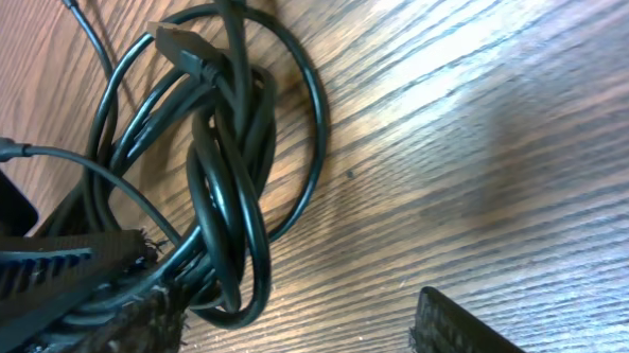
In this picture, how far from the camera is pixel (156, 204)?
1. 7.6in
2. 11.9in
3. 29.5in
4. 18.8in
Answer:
1. 7.6in
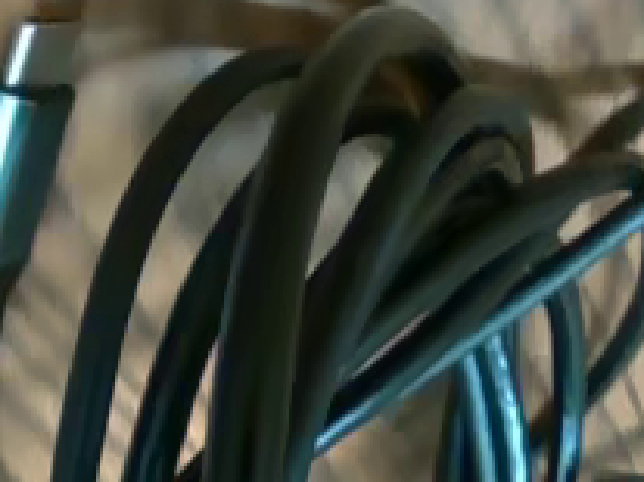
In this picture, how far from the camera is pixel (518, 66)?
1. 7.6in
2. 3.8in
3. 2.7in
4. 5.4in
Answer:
4. 5.4in
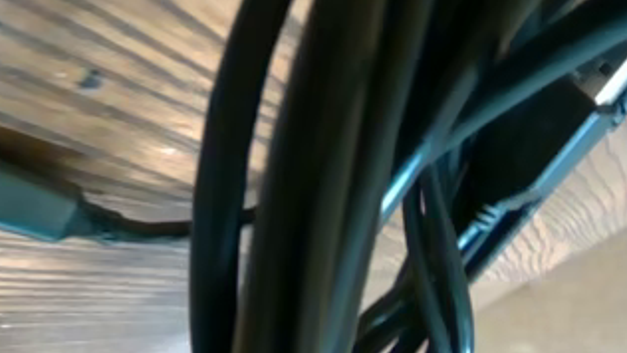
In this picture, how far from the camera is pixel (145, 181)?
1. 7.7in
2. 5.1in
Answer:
2. 5.1in
